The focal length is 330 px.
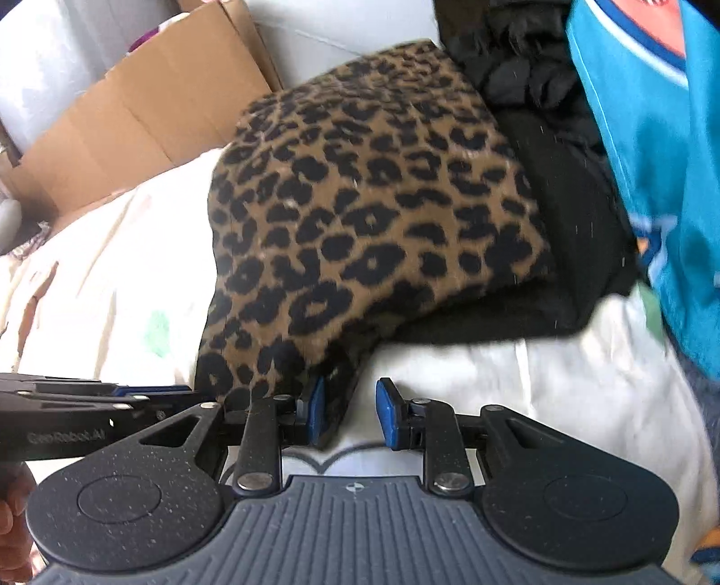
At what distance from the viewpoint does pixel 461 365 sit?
15.4cm

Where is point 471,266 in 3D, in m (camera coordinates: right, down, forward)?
(0.049, -0.017, 0.138)

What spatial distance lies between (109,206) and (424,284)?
0.552m

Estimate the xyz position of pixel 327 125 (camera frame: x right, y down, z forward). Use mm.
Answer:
(-19, -117, 192)

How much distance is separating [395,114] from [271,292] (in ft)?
0.469

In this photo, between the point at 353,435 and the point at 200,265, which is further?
the point at 200,265

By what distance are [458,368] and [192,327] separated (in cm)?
17.2

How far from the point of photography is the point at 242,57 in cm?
28.6

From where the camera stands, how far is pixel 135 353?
0.712 ft

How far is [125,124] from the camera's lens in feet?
1.220

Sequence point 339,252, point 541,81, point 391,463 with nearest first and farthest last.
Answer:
1. point 391,463
2. point 339,252
3. point 541,81

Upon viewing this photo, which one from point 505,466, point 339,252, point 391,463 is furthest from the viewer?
point 339,252

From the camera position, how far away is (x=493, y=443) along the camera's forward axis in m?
0.069

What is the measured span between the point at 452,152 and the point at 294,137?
0.323ft

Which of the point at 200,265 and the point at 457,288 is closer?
the point at 457,288

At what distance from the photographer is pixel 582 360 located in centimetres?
14.1

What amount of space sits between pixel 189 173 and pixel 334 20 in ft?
0.836

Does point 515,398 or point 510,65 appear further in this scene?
point 510,65

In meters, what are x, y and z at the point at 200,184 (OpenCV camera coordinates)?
(-0.176, -0.137, 0.326)

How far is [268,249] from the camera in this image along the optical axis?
174mm

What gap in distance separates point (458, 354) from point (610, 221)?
0.430ft

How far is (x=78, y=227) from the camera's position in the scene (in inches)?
16.82

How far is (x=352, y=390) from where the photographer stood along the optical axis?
0.521 ft
